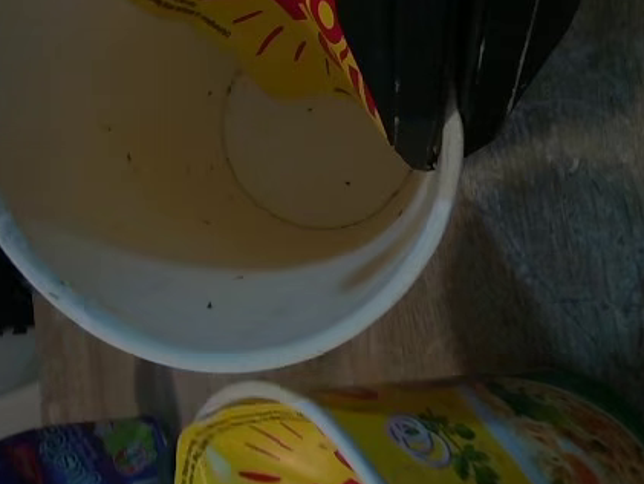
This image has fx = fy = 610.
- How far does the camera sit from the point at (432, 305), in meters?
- approx. 0.208 meters
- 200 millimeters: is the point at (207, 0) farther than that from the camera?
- no
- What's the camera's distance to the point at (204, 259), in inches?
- approx. 5.3 inches
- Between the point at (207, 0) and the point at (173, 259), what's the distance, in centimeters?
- approx. 5.5 centimeters
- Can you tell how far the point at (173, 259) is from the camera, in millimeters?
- approx. 129 millimeters
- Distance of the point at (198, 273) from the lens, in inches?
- approx. 5.0 inches
